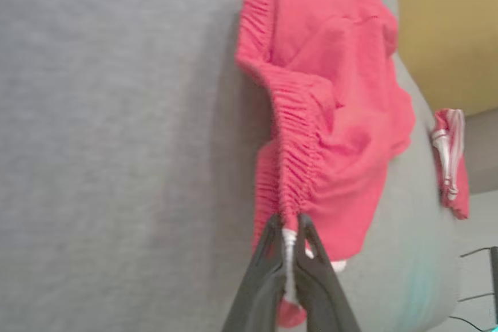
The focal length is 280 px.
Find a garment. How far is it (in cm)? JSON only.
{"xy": [447, 134], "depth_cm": 51.1}
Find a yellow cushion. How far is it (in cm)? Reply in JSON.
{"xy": [483, 26], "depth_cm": 63.5}
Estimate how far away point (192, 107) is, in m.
0.14
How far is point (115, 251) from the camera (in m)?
0.11
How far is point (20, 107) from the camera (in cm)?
9.2
